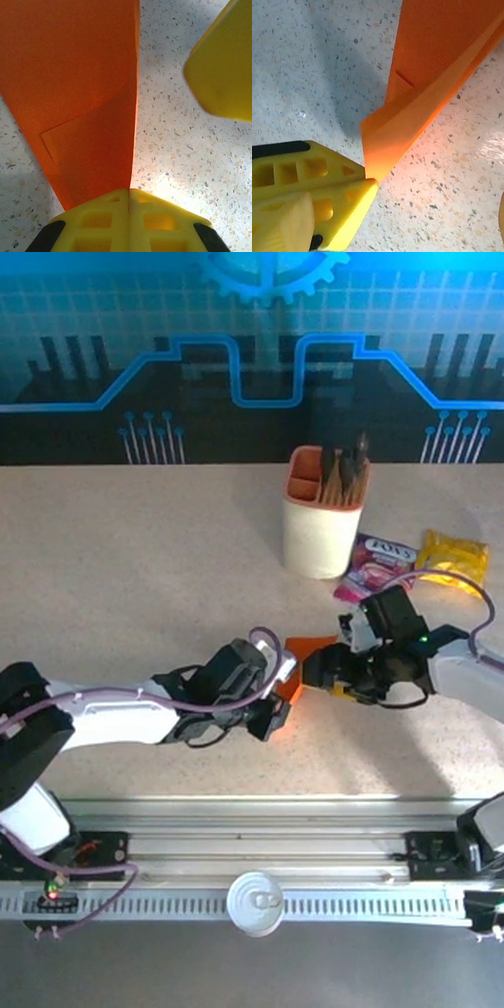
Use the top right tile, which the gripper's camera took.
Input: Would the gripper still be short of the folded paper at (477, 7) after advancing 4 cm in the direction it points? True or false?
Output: True.
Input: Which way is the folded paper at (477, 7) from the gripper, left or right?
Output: right
